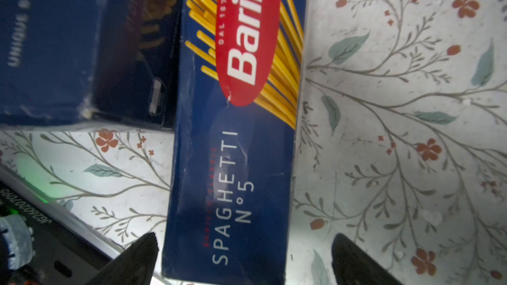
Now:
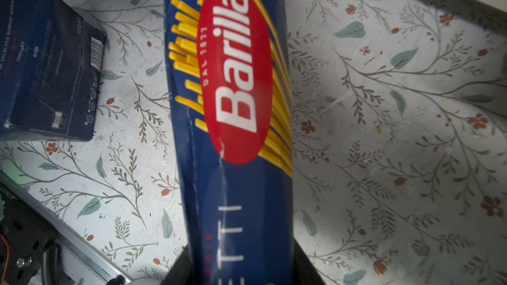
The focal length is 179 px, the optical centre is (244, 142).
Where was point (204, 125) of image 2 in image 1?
moved
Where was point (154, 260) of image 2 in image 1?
out of view
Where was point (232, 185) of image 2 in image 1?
moved
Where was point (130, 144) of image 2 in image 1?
hidden
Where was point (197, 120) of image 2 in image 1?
moved
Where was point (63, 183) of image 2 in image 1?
[134, 200]
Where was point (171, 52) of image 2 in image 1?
moved
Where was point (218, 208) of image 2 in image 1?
moved
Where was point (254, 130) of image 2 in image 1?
moved
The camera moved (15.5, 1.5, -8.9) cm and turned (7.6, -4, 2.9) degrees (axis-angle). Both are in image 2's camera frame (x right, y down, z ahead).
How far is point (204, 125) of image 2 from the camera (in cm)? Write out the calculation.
In image 1: it moved, so can't triangulate
Depth by eye: about 6.7 cm
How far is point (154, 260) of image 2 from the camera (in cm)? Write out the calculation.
In image 1: out of view, so can't triangulate
Depth by eye: about 19.8 cm
